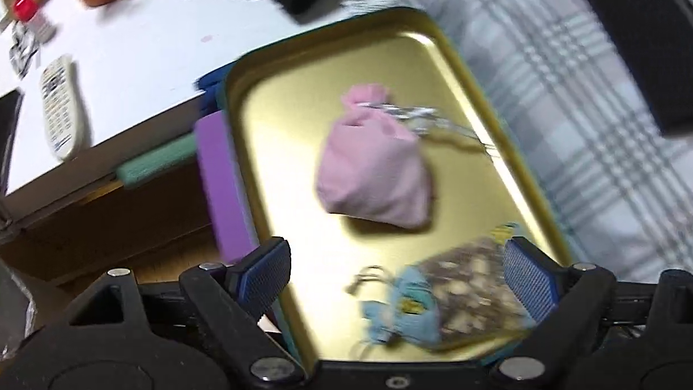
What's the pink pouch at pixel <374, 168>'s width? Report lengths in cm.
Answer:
~7.9 cm.
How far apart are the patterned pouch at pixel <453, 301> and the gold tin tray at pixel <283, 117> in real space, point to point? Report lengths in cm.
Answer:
~20.3 cm.
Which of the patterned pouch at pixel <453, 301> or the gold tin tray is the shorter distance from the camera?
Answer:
The patterned pouch.
